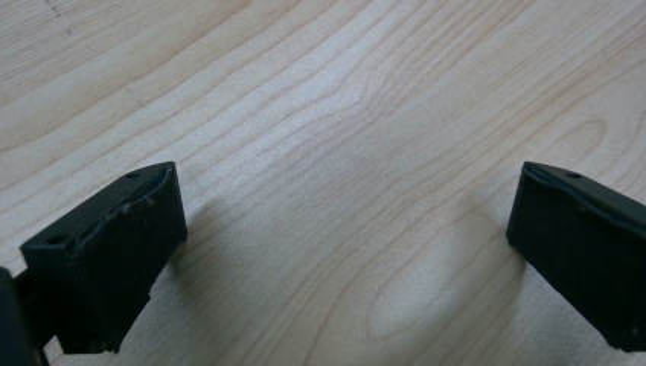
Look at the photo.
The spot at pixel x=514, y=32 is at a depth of 12.5 cm.
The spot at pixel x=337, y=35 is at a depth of 12.4 cm.
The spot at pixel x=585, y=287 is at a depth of 6.6 cm.
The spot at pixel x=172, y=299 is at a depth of 8.8 cm.
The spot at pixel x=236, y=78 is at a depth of 11.6 cm.
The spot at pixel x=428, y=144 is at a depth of 10.7 cm.
